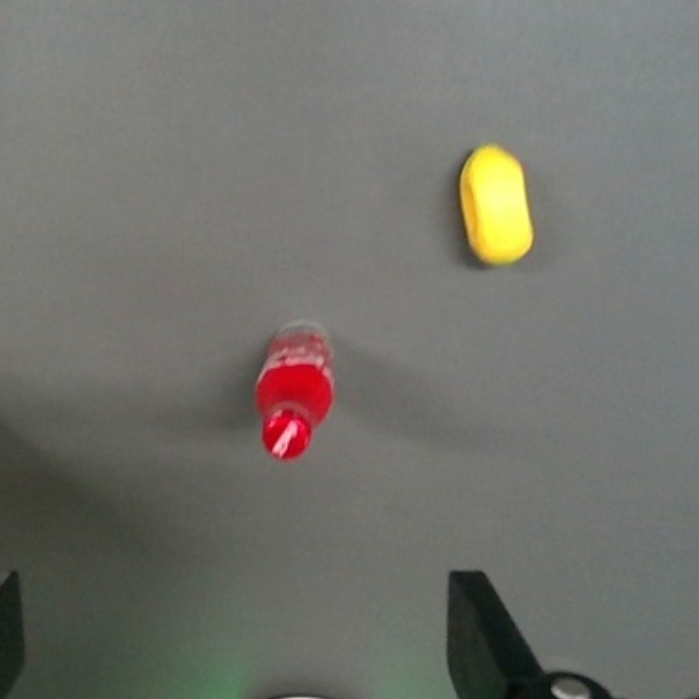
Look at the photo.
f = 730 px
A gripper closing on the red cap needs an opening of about 2.8 centimetres.
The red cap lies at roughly 40.7 centimetres from the camera.
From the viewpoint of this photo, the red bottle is 45.0 centimetres away.
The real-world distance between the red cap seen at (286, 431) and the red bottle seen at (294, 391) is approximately 4.7 centimetres.
